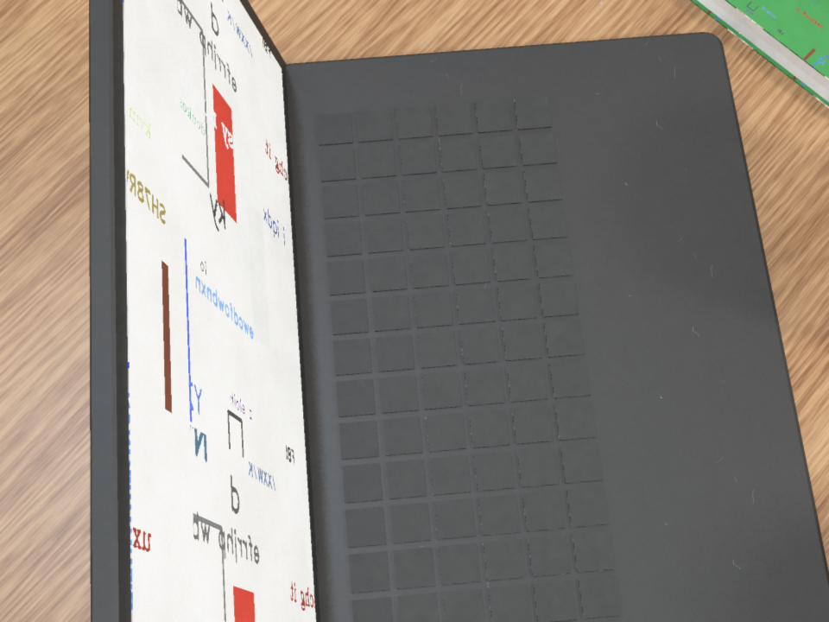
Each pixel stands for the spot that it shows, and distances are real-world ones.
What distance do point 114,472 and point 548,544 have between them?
23.8 cm

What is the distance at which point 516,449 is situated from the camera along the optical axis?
1.782ft

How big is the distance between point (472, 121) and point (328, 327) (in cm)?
12.4

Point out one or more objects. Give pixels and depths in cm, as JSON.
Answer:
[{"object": "laptop", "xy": [432, 335], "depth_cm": 56.0}]

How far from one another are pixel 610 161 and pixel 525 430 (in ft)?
0.454

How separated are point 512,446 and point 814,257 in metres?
0.173

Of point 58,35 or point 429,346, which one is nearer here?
point 429,346

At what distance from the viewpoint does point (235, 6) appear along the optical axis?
53.3 centimetres

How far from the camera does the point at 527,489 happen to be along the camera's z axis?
537 mm

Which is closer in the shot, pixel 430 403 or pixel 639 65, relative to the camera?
pixel 430 403

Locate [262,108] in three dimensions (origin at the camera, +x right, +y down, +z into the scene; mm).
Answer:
(-67, -89, 551)

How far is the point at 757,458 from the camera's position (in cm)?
54.2

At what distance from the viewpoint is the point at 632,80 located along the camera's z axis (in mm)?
605

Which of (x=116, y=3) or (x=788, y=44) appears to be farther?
(x=788, y=44)

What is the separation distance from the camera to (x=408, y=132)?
1.949 ft

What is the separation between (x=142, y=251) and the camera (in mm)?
385

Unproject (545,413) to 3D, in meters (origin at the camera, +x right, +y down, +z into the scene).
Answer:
(0.057, 0.045, 0.548)

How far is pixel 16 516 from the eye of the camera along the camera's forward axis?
21.43 inches
